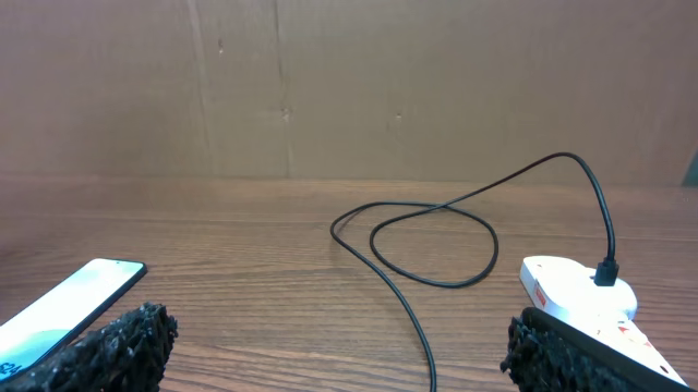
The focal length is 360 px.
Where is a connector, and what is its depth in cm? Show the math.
Pixel: (606, 271)
Opposite edges: (603, 286), (610, 259)
Span in the image = sqrt((610 - 603)^2 + (286 - 259)^2) = 28 px
Real span ≈ 2.3 cm
Depth = focal length * real span / span in the image = 360 * 2.3 / 28 = 29.6 cm
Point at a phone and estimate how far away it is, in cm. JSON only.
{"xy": [61, 314], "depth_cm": 34.1}
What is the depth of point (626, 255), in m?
0.418
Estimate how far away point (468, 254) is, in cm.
42.8
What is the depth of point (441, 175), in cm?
62.2
